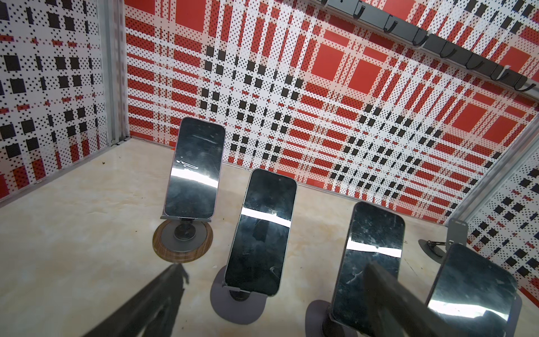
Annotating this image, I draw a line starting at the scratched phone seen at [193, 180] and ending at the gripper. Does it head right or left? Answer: right
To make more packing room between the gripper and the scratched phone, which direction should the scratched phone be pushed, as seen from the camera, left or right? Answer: left
